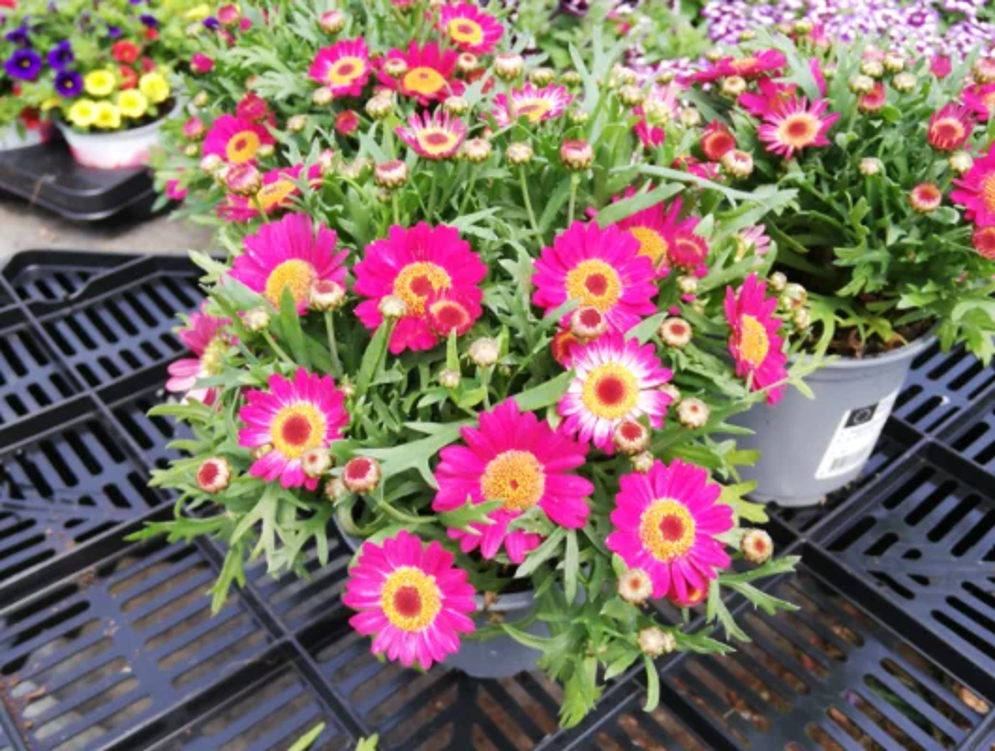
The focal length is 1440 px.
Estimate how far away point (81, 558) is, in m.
0.774
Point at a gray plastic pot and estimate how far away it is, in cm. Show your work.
Location: (496, 646)
Endpoints: (333, 517), (537, 661)
Size in the image = √((537 - 333)² + (661 - 517)²) = 250 px
Physical size ≈ 12.5 cm
Distance from the camera = focal length · physical size / size in the image = 1440 · 12.5 / 250 = 72.0 cm
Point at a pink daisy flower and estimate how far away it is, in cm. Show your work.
Location: (513, 479)
Endpoints: (432, 502), (582, 462)
Size in the image = √((582 - 432)² + (502 - 462)²) = 155 px
Physical size ≈ 6.6 cm
Distance from the camera = focal length · physical size / size in the image = 1440 · 6.6 / 155 = 61.3 cm
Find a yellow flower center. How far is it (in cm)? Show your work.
Location: (515, 479)
Endpoints: (481, 481), (545, 479)
Size in the image = √((545 - 481)² + (481 - 479)²) = 64 px
Physical size ≈ 2.7 cm
Distance from the camera = focal length · physical size / size in the image = 1440 · 2.7 / 64 = 60.8 cm
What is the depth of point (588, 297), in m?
0.624
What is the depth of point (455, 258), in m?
0.625
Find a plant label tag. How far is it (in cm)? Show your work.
Location: (855, 438)
Endpoints: (821, 479), (896, 391)
Size in the image = √((896 - 821)² + (479 - 391)²) = 116 px
Physical size ≈ 6.4 cm
Distance from the camera = focal length · physical size / size in the image = 1440 · 6.4 / 116 = 79.4 cm
